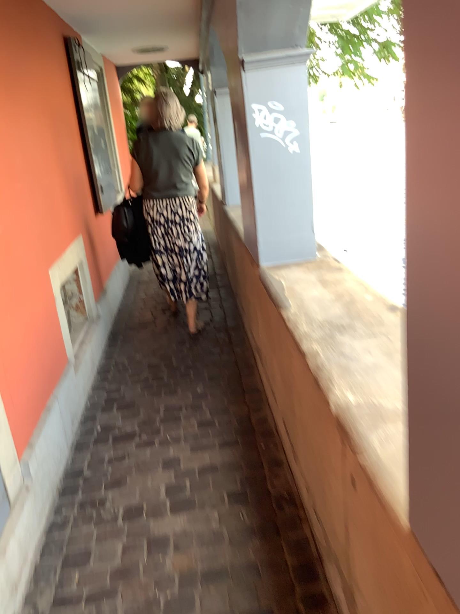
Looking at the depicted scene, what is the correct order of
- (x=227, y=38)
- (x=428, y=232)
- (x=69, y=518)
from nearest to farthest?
(x=428, y=232) < (x=69, y=518) < (x=227, y=38)

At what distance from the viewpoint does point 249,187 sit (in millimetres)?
2361

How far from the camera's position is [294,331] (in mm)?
1724

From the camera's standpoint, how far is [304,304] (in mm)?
1908

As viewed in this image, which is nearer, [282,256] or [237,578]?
[237,578]

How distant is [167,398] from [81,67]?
2574 millimetres

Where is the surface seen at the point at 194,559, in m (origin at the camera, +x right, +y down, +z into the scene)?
(-0.12, 0.88, 1.75)

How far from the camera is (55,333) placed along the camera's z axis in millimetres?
2473

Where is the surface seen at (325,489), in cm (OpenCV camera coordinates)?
(29, 56, 151)

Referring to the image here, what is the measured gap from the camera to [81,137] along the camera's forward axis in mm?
3707

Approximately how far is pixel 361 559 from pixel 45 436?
1409 mm

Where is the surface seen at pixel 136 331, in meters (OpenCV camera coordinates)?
(-0.71, 0.23, 3.91)

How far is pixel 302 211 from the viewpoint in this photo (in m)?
2.41

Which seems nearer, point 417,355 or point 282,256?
point 417,355

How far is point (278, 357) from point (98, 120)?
2.83 metres

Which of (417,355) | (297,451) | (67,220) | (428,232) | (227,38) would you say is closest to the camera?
(428,232)

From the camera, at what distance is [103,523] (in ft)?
6.39

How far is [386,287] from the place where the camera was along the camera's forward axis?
2014 mm

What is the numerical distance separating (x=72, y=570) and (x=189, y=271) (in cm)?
220

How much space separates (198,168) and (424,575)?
3.12 meters

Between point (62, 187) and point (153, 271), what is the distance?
969 millimetres

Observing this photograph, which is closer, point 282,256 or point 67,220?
point 282,256

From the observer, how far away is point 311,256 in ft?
8.23
